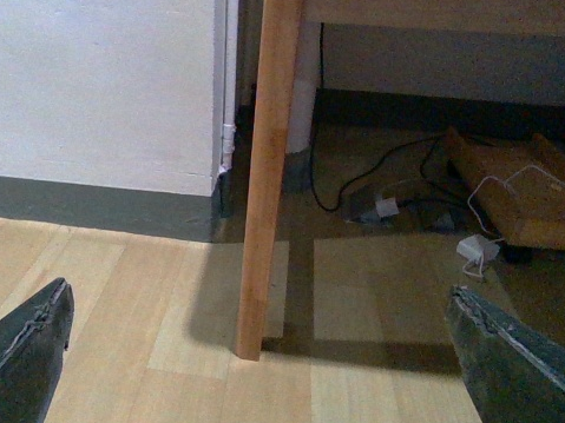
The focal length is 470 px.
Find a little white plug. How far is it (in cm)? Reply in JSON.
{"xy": [477, 249], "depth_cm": 94.4}
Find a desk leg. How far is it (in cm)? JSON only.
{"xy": [270, 124], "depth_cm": 50.5}
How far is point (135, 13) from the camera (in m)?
0.741
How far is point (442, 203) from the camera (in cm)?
112.1
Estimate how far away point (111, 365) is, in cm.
71.8
